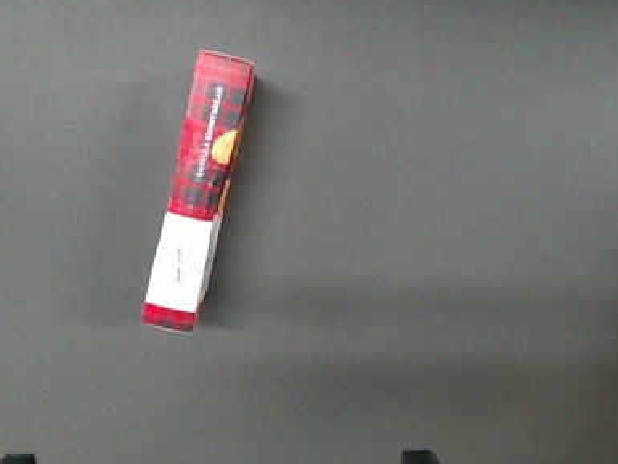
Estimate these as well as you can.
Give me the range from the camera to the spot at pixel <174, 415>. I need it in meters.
around 0.565 m

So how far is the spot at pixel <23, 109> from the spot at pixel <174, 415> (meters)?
around 0.302 m

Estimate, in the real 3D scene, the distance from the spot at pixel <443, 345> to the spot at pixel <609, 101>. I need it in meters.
around 0.256 m

